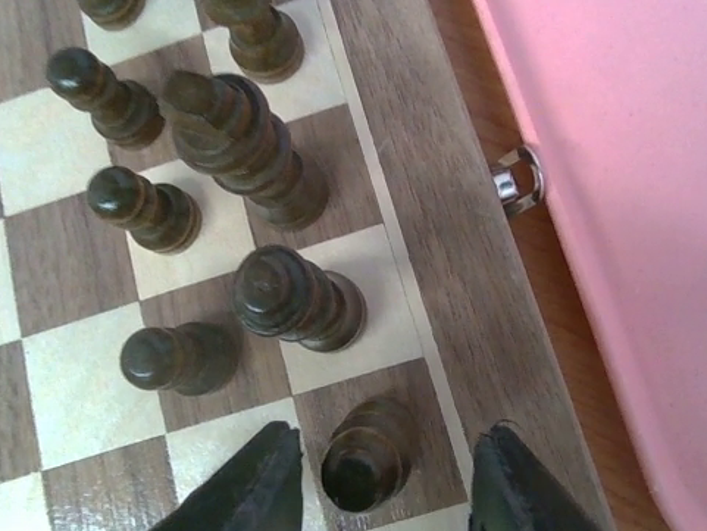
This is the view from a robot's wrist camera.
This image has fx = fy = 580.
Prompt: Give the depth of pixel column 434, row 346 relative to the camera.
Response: 12.3cm.

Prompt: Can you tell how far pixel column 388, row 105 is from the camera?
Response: 13.4cm.

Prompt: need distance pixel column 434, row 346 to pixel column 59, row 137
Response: 10.6cm.

